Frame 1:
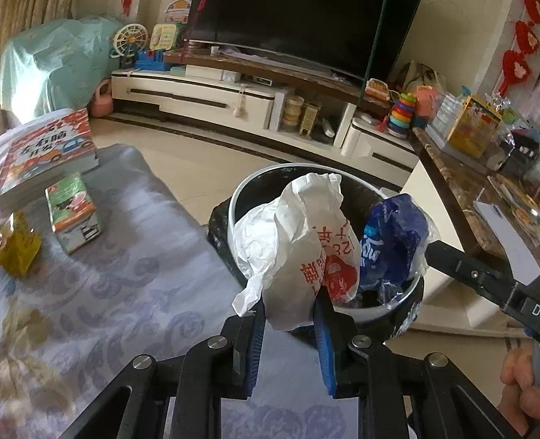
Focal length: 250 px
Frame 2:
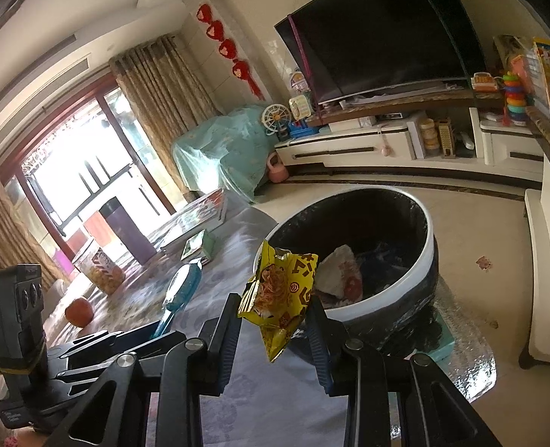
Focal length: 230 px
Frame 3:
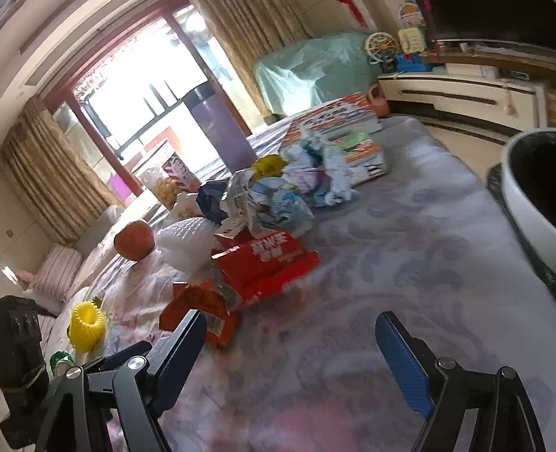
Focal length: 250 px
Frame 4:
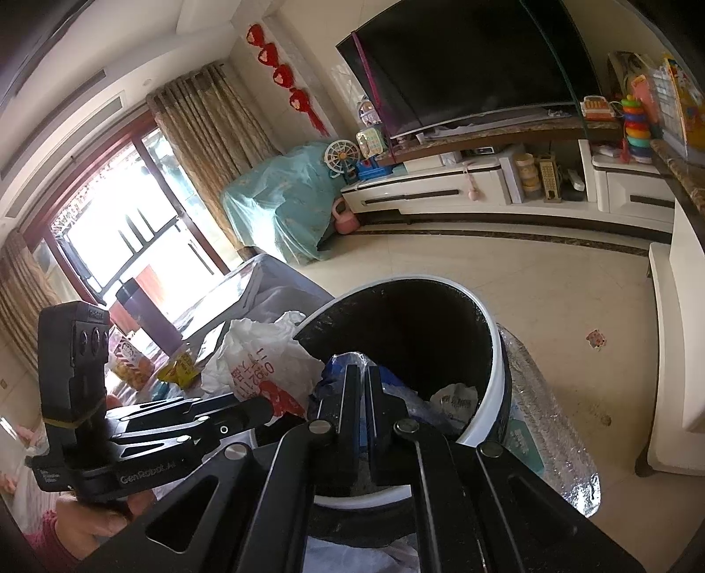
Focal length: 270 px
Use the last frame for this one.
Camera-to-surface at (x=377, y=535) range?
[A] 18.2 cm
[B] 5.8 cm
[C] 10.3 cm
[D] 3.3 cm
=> C
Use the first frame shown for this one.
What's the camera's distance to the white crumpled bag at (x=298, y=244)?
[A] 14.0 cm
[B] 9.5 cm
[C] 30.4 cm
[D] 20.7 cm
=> B
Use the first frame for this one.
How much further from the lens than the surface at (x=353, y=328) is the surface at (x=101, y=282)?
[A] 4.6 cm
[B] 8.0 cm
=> B
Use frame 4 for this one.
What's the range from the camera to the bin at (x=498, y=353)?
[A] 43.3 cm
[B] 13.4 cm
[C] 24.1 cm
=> B
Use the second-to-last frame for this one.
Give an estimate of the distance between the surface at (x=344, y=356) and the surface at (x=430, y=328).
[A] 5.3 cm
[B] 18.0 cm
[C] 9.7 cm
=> A
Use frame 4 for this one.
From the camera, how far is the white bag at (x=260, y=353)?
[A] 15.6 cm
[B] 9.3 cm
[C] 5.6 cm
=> A
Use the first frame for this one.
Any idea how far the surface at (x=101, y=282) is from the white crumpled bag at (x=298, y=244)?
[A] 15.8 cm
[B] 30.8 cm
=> A
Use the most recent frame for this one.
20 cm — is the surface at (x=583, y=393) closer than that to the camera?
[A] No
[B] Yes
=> A
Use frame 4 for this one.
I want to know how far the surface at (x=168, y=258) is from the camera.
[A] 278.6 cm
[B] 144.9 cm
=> A
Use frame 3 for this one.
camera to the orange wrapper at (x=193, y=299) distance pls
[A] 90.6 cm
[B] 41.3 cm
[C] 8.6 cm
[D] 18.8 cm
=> D
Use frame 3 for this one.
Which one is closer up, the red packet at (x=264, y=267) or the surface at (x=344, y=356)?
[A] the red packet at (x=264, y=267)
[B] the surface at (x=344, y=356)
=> B
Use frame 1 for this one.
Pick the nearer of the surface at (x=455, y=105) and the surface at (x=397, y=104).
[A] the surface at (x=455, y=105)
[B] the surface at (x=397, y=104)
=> A
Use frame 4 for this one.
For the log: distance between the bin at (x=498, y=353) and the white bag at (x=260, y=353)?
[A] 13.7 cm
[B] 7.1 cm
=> A
